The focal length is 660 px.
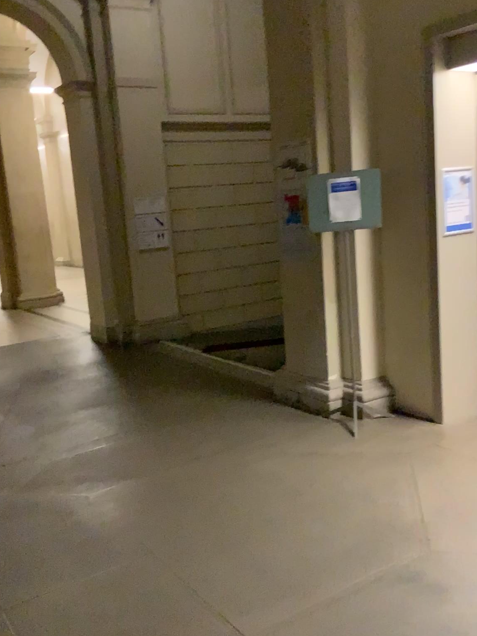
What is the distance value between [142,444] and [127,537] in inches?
53.1

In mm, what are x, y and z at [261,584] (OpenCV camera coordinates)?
(99, 1163, 2900)

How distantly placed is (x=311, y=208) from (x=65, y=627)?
3.25m

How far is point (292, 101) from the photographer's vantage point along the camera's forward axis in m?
4.96

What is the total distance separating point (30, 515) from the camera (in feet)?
12.1

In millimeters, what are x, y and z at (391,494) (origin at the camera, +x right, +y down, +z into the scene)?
(843, 968, 3651)

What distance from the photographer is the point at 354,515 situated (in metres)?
3.44

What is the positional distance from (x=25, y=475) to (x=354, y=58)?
365 cm

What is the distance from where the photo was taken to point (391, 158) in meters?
4.73

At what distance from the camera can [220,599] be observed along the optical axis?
9.22 ft

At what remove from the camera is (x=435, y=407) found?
4735 mm

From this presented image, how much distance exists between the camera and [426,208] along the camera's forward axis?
4525 mm

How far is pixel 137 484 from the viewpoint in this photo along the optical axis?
4033mm

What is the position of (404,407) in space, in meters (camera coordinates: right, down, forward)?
(1.25, 0.67, 4.98)

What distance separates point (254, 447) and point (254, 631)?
1.97 meters

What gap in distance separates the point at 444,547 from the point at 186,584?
1198 millimetres

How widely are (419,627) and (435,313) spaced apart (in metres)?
2.49

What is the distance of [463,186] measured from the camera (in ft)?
15.0
